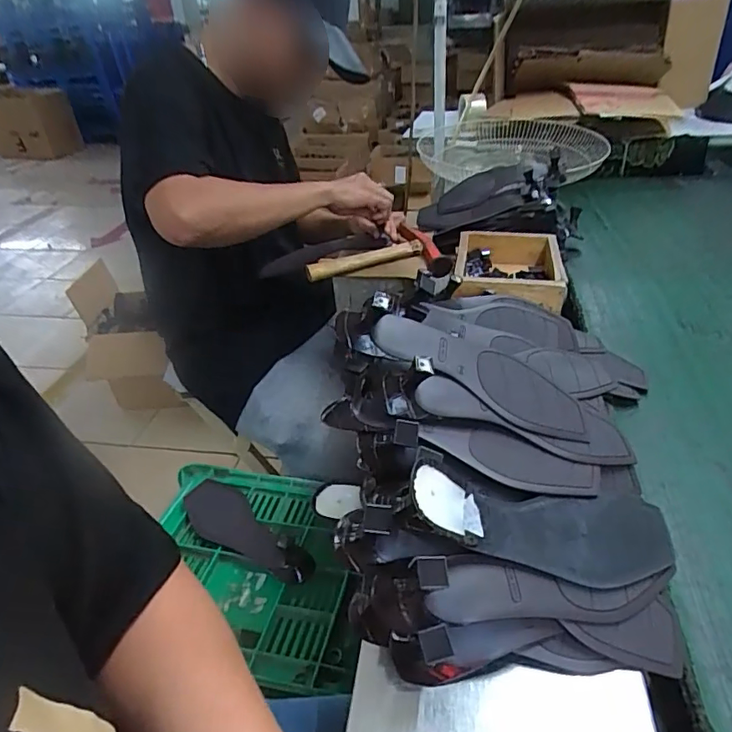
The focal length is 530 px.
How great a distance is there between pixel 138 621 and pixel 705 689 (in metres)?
0.38

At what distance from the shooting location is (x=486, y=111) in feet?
5.32

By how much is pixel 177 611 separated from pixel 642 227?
116.1 centimetres

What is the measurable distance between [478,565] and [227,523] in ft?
1.63

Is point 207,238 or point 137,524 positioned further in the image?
point 207,238

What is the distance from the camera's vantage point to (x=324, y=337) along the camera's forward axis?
3.373 ft

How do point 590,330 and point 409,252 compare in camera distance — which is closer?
point 590,330

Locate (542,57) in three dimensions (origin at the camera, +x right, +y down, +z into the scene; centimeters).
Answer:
(52.1, -90.7, 158.0)

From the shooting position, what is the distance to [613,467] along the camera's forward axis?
1.496 ft

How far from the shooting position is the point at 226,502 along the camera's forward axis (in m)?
0.80

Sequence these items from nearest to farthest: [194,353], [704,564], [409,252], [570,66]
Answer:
[704,564]
[409,252]
[194,353]
[570,66]

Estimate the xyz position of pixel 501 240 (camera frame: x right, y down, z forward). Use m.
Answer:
(0.221, -0.203, 0.861)

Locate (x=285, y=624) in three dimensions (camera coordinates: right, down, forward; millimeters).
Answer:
(-98, 317, 634)

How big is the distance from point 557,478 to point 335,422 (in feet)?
0.63

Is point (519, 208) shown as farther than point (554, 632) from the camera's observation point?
Yes

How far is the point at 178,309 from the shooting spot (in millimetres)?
1026

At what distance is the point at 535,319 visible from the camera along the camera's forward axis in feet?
2.04

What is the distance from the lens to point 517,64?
161.6 cm

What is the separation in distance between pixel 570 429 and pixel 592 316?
14.75 inches

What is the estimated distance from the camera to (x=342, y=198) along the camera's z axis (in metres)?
0.81

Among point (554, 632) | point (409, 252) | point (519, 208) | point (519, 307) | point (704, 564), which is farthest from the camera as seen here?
point (519, 208)

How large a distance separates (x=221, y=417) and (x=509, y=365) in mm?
763

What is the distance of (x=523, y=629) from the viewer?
13.84 inches
